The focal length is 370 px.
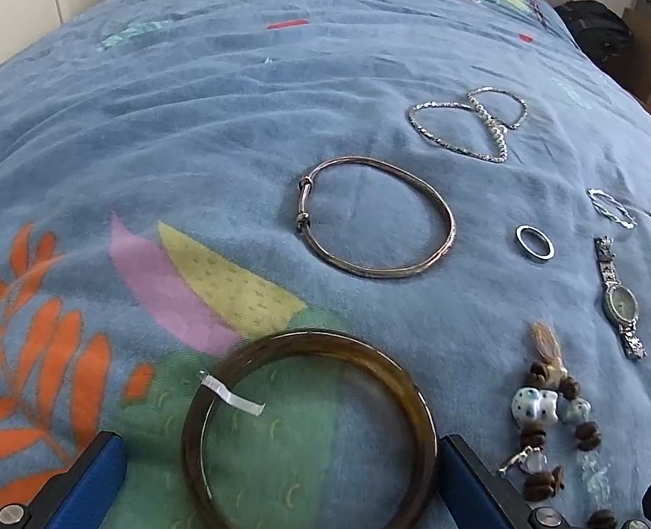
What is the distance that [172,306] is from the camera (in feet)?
0.391

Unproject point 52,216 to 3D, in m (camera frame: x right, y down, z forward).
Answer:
(-0.126, -0.028, 0.141)

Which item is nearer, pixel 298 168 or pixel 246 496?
pixel 246 496

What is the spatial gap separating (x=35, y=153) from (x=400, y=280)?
0.703 feet

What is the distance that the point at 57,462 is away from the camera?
8.1 cm

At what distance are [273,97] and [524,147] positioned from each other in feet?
0.524

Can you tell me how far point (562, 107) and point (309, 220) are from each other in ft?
1.076

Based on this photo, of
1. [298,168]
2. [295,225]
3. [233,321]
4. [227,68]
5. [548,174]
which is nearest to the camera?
[233,321]

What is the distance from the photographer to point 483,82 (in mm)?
278

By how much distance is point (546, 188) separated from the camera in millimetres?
187

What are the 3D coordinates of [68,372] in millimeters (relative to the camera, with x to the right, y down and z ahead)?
(-86, 34, 100)

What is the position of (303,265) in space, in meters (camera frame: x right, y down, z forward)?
(-0.008, 0.000, 0.135)

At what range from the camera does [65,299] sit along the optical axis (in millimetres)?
117

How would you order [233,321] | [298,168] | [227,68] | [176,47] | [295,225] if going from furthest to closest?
[176,47], [227,68], [298,168], [295,225], [233,321]

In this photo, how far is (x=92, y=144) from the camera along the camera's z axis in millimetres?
172

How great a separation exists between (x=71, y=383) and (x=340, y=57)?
277 millimetres

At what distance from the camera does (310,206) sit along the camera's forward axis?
0.154m

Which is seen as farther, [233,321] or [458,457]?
[233,321]

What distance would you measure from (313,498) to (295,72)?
24.7 cm

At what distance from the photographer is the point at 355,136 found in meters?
0.187

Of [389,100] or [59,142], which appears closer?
[59,142]

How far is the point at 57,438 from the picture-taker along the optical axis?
0.086 m

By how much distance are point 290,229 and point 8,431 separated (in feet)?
0.429
